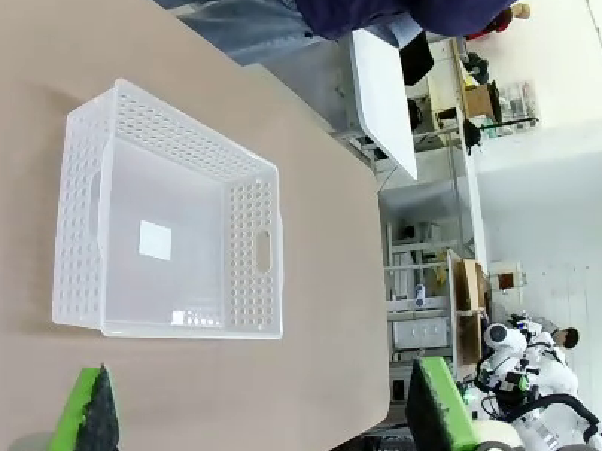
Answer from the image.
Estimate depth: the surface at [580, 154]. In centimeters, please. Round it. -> 384 cm.
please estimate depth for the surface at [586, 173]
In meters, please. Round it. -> 3.95 m.
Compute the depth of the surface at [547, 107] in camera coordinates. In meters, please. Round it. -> 3.98 m.
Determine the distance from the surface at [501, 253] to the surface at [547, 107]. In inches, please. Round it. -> 49 in.
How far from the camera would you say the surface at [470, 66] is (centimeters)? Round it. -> 400 cm.
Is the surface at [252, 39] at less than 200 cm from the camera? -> Yes.
